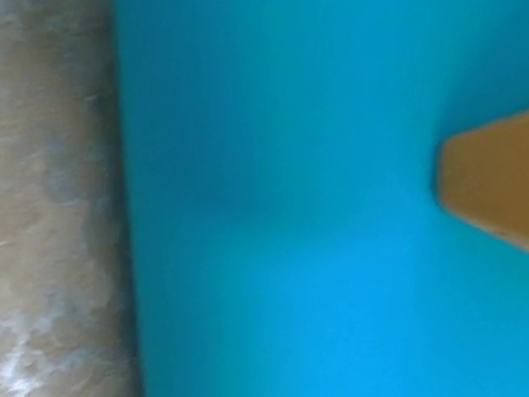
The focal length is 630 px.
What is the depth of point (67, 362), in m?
0.131
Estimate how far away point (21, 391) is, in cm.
12.4
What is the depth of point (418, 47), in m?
0.124
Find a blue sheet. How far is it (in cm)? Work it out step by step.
Location: (345, 347)
Edge pixels: (135, 267), (528, 256)
Span in the image = √((528 − 135)² + (267 − 256)²) = 393 px
Physical span ≈ 8.7 cm
Distance from the camera = focal length × physical span / span in the image = 630 × 8.7 / 393 = 13.9 cm
